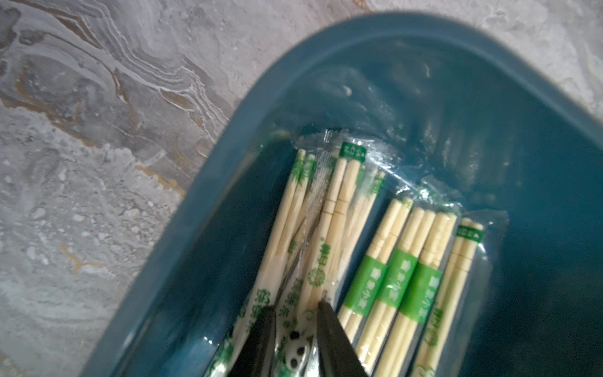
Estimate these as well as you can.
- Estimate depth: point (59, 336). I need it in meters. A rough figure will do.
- Close to 0.09 meters.
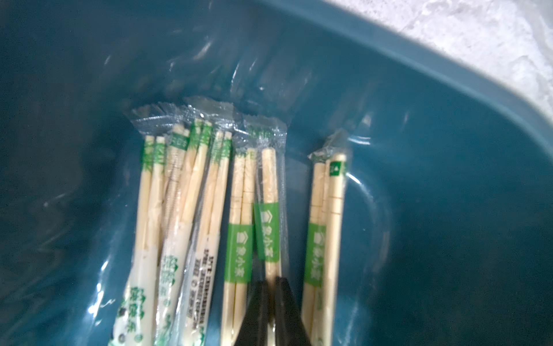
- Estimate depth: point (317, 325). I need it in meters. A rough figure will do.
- Close to 0.09 meters.
